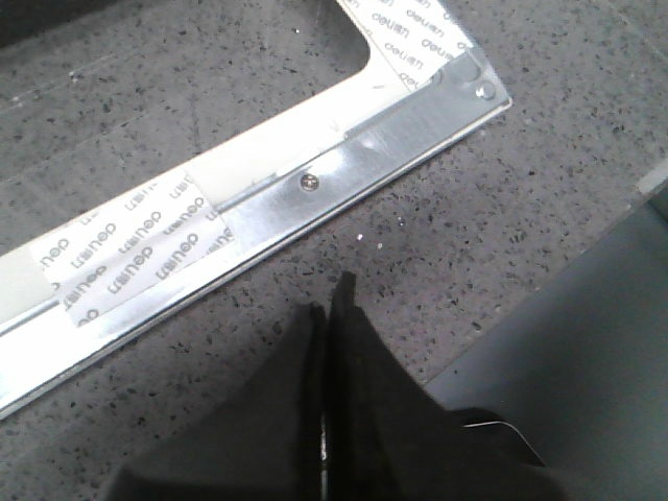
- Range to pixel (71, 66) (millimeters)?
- 208 millimeters.
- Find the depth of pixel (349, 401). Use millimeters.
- 85 millimeters.
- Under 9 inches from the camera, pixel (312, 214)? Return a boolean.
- True
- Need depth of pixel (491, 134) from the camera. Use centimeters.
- 22 centimeters.
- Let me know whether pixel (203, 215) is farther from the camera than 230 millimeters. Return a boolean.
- False
